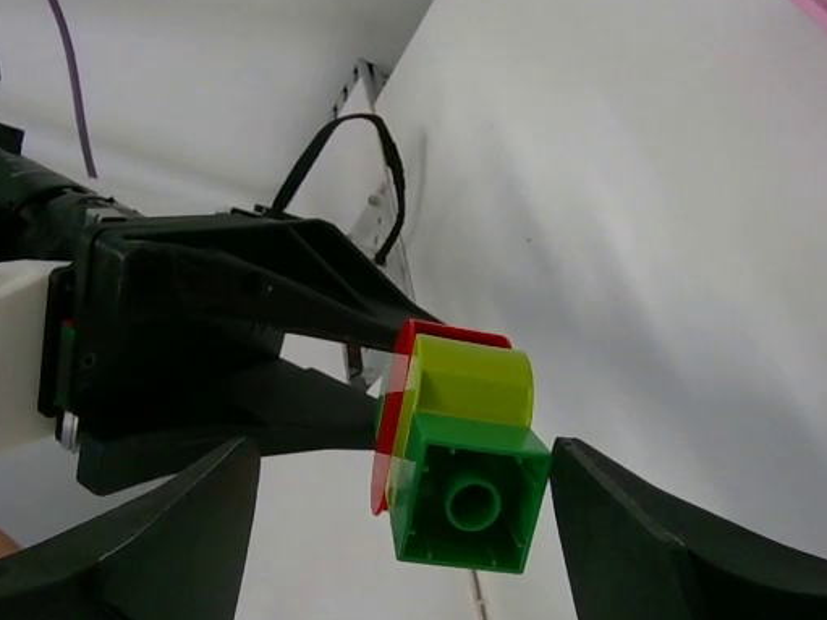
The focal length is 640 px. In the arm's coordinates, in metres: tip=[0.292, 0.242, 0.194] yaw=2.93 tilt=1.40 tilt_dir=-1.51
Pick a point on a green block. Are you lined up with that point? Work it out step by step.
Green block: at (465, 502)
Going straight down, the gripper lands at: (418, 455)
Offset right in the picture ≈ 0.002 m
Offset up in the picture ≈ -0.011 m
Picture right, in the arm's axes = (cos(yaw), sin(yaw)) = (cos(2.93), sin(2.93)) = (-0.978, 0.210)
Picture up, in the arm's axes = (-sin(yaw), cos(yaw)) = (-0.210, -0.978)
Move = offset right × picture right + offset up × picture up = 0.002 × (-0.978, 0.210) + (-0.011) × (-0.210, -0.978) = (0.000, 0.011) m
New position = tip + move = (0.292, 0.242) + (0.000, 0.011) = (0.292, 0.253) m
Length of the move = √(0.000² + 0.011²) = 0.011 m
Lined up (within 0.02 m)? 0.011 < 0.02, so yes
